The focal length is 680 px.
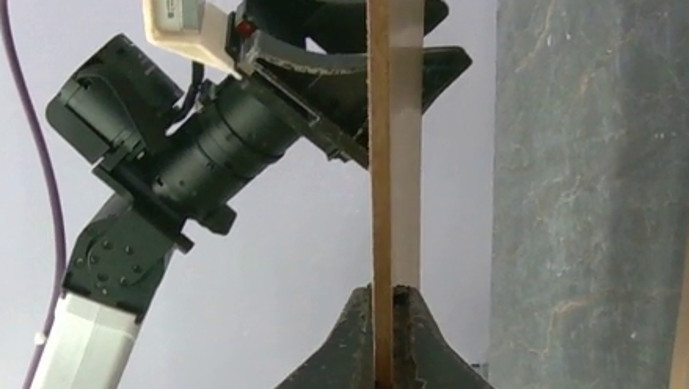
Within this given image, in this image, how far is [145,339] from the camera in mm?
881

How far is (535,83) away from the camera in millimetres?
637

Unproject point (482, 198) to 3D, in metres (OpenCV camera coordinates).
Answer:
(0.183, 0.005, 0.882)

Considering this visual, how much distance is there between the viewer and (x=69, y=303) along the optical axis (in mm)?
451

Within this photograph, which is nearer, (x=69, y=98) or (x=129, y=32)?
(x=69, y=98)

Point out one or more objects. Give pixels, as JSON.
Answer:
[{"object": "thin sheet", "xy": [394, 83]}]

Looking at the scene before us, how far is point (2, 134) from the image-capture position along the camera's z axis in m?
0.855

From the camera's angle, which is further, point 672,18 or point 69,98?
point 69,98

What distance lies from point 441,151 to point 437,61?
51.0cm

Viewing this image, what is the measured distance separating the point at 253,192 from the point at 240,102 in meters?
0.466

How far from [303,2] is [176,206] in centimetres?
15.3

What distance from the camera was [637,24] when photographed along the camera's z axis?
1.409ft

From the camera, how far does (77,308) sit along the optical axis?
0.452 meters

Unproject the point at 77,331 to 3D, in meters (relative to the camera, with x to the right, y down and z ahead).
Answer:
(-0.175, 0.091, 0.456)

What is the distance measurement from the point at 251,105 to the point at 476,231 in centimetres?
54.1

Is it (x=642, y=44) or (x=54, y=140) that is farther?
(x=54, y=140)

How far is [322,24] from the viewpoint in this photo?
43.6 centimetres

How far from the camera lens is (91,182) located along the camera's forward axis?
0.860 metres
